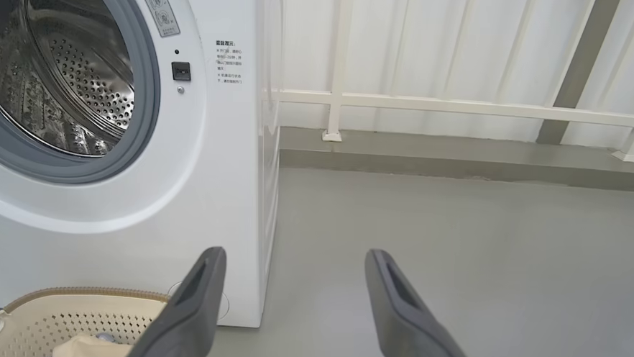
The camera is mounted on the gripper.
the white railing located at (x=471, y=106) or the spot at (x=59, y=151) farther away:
The white railing located at (x=471, y=106)
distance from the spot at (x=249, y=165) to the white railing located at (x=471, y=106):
39.6 inches
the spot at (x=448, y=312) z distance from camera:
27.7 inches
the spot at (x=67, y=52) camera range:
25.6 inches
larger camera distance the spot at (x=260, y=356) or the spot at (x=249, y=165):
The spot at (x=260, y=356)
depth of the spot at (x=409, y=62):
48.3 inches
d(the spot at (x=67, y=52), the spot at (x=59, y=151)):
10.9 inches
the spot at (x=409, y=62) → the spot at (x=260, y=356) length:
40.1 inches
